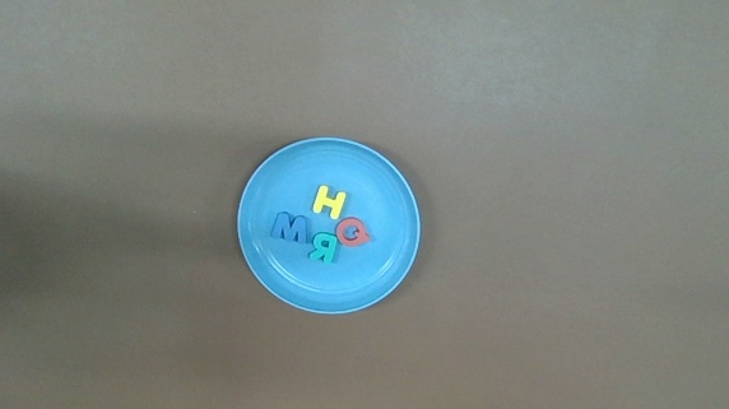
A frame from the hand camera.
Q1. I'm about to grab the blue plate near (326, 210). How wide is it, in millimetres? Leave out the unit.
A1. 196

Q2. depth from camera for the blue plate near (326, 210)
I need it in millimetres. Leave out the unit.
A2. 546

